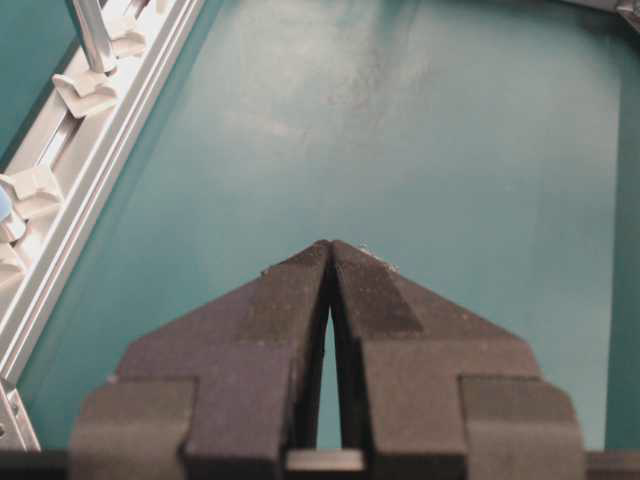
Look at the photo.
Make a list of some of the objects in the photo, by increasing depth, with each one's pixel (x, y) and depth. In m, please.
1. white plastic clip: [35, 192]; 0.232 m
2. silver metal rod: [86, 15]; 0.236 m
3. silver aluminum rail: [86, 156]; 0.245 m
4. white plastic clip: [89, 92]; 0.254 m
5. white plastic clip: [127, 40]; 0.269 m

